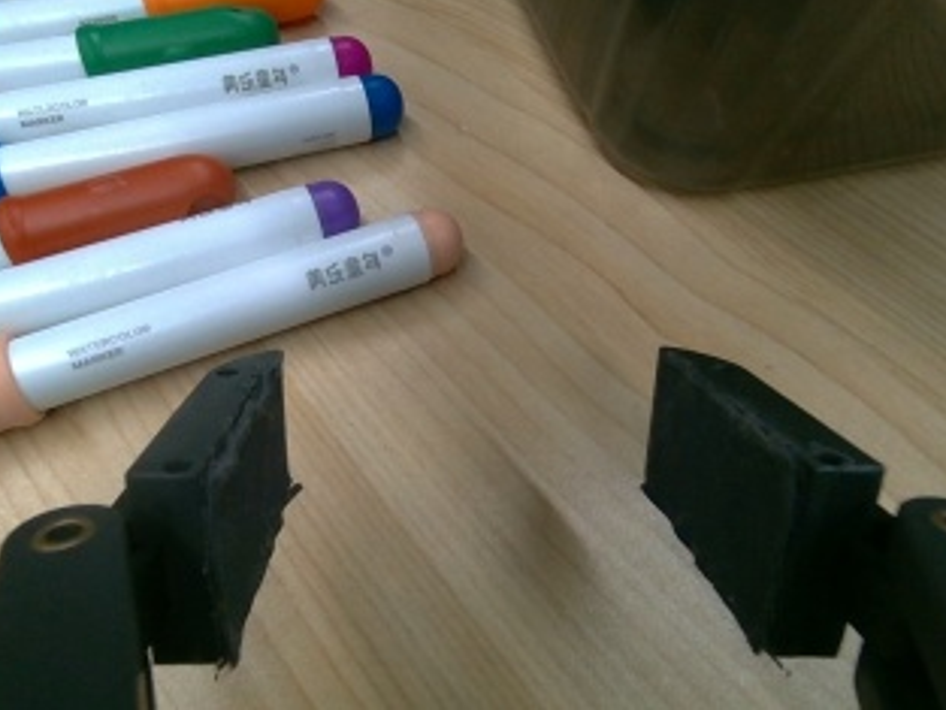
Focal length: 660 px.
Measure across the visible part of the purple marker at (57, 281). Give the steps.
Physical span ≈ 1.3 cm
Edges: (51, 258), (69, 319)
Span in pixels = sqrt((69 - 51)^2 + (319 - 258)^2) = 64 px
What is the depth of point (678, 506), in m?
0.088
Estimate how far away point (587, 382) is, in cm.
13.7
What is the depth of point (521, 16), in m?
0.189
